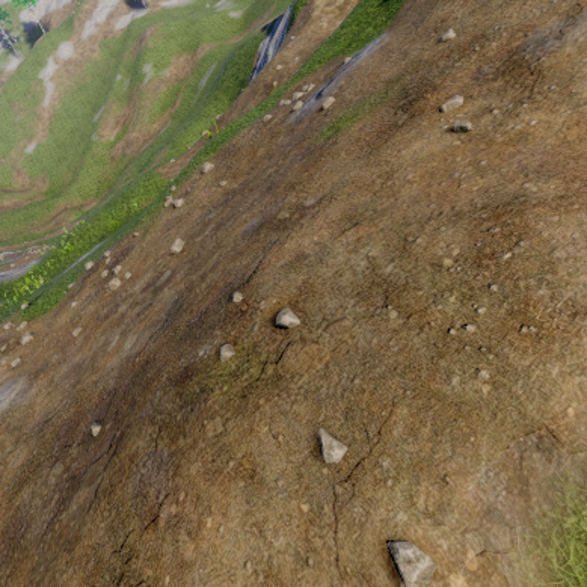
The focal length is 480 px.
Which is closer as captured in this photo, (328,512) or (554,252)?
(328,512)

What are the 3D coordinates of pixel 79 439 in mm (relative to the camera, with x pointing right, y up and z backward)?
(-2823, -1903, -6138)

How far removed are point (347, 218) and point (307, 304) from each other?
1.33m

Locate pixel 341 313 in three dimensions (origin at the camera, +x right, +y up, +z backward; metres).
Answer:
(0.37, -0.15, -4.19)

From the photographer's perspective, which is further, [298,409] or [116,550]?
[116,550]

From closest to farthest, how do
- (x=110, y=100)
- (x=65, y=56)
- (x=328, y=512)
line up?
(x=328, y=512) → (x=110, y=100) → (x=65, y=56)

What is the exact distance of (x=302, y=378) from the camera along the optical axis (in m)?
4.01

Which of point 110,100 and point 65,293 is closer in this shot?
point 65,293

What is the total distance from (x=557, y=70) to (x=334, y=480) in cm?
517

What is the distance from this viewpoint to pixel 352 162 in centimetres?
648

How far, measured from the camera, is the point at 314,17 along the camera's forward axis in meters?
19.5

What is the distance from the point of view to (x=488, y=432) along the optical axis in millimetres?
3295

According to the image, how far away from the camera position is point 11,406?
856 cm

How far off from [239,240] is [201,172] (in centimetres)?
486

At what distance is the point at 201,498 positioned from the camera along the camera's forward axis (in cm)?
384

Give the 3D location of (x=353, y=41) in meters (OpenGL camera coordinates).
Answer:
(1.36, 5.93, -11.19)

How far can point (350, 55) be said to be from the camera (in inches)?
418

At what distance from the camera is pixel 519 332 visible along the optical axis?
139 inches

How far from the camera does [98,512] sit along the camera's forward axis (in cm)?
463

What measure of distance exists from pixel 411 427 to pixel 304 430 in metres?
0.76

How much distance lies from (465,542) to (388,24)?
33.0 feet

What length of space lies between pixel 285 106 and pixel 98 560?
9.43 metres

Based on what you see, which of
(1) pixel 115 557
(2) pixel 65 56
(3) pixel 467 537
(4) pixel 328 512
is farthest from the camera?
(2) pixel 65 56
